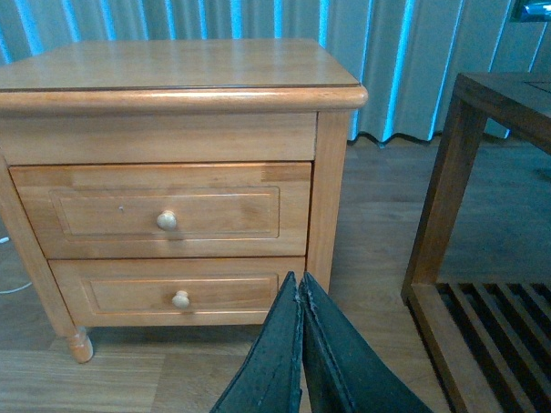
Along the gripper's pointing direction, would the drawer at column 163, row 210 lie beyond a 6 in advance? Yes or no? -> Yes.
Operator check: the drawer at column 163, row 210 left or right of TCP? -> left
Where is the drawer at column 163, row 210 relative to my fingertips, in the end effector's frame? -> Left: 5.3 in, down: 7.1 in and forward: 12.9 in.
